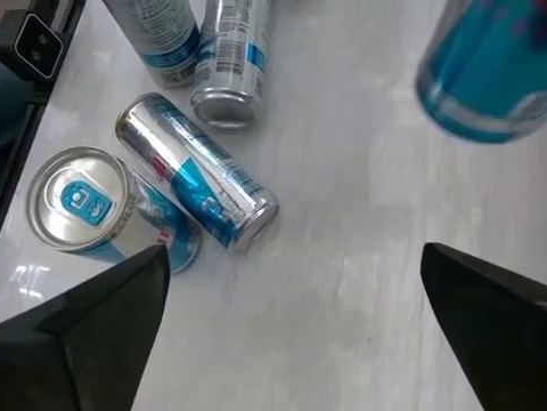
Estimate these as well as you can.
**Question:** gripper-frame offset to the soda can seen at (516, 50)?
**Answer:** right 2.8 inches, up 2.4 inches, forward 1.2 inches

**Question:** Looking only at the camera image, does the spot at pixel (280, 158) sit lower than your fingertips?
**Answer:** no

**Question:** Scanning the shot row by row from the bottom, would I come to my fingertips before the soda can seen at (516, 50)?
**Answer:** yes

